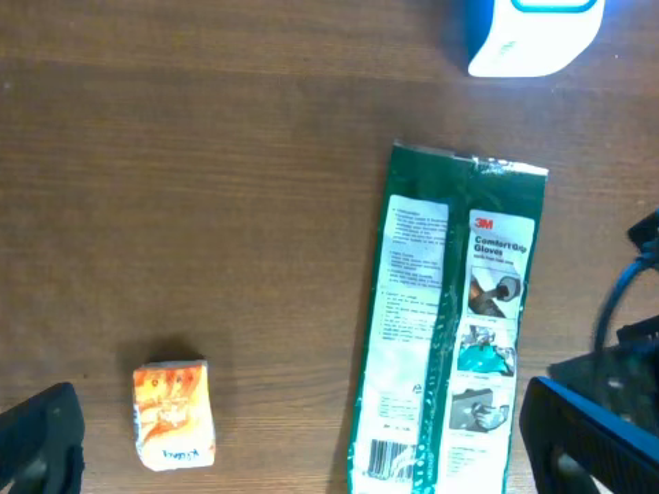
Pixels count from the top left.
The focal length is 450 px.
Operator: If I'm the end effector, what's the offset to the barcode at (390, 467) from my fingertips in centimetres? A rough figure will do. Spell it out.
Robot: Seven centimetres right; twenty-four centimetres down; seventeen centimetres forward
